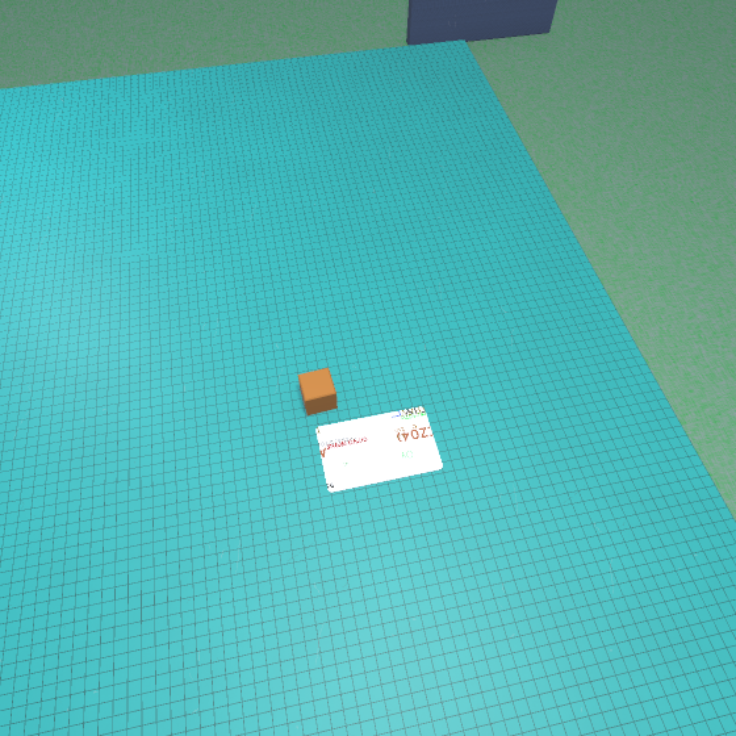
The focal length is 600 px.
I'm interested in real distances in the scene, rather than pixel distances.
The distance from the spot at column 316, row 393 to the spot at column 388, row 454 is 70 millimetres.
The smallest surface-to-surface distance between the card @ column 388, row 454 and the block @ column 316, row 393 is 11 millimetres.
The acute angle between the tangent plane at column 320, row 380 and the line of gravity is 90°.
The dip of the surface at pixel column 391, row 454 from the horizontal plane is 0°.
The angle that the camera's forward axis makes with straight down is 33°.
